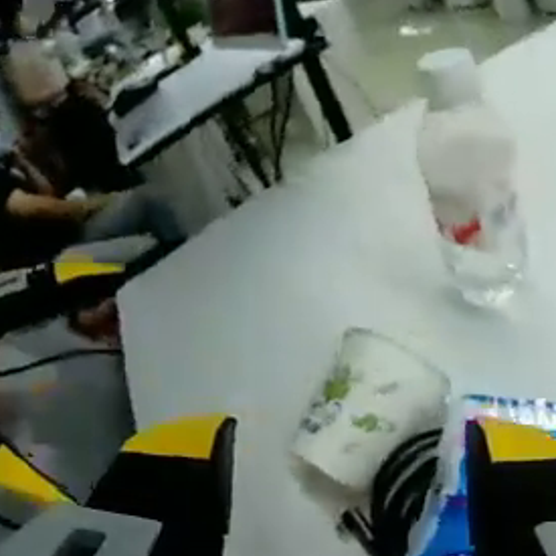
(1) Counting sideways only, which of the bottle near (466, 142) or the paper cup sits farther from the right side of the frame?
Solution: The paper cup.
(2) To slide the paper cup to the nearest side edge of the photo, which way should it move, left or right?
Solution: Right.
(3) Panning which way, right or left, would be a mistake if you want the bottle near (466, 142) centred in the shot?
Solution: Left.
